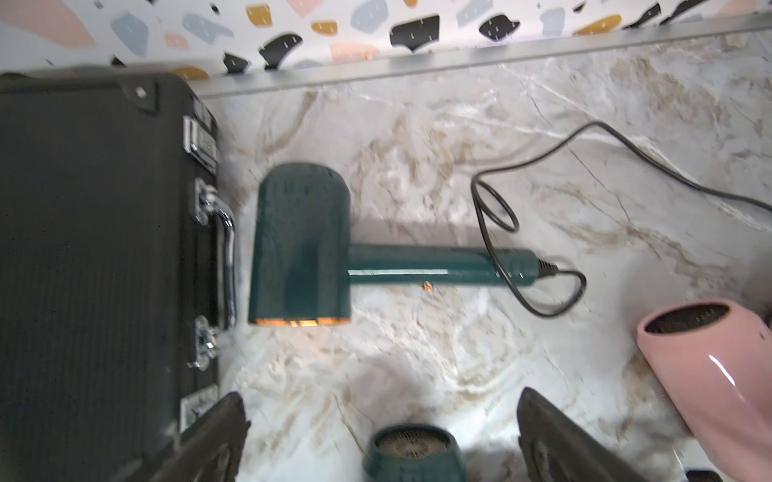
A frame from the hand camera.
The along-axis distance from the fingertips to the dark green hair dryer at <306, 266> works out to 0.103 meters.
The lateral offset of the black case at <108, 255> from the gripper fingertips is 0.186 meters left.
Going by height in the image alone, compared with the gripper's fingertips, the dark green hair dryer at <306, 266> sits higher.
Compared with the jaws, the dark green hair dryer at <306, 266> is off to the left.
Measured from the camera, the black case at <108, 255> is 0.184 meters away.
